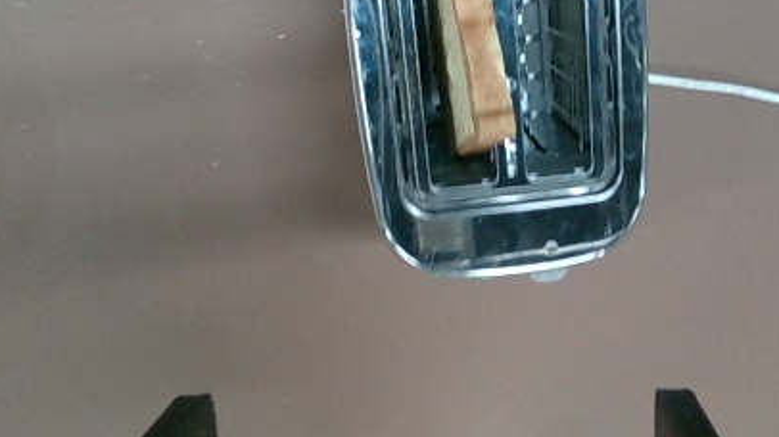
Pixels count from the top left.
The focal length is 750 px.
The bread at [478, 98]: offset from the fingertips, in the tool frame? right 0.4 in, then up 2.2 in, then forward 6.9 in
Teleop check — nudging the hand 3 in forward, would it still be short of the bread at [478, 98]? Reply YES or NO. YES
